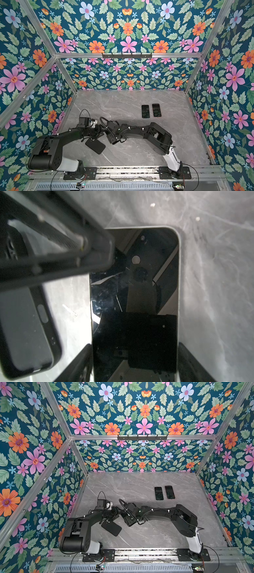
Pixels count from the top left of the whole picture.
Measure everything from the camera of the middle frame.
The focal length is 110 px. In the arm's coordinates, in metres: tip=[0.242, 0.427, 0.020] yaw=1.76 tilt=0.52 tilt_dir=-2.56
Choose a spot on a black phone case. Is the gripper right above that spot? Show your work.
Black phone case: at (20, 327)
Going straight down, the gripper lands at: (132, 347)
Error right in the picture ≈ -0.132 m
Error up in the picture ≈ 0.008 m
Picture right, in the arm's axes = (cos(yaw), sin(yaw)) = (cos(1.76), sin(1.76)) = (-0.188, 0.982)
Picture up, in the arm's axes = (-sin(yaw), cos(yaw)) = (-0.982, -0.188)
Move = error right × picture right + error up × picture up = -0.132 × (-0.188, 0.982) + 0.008 × (-0.982, -0.188) = (0.017, -0.131) m
Target = tip + move = (0.242, 0.427) + (0.017, -0.131) = (0.259, 0.296) m
Distance to move = √(0.017² + (-0.131)²) = 0.132 m
Lined up (within 0.02 m)? 0.132 ≥ 0.02, so no
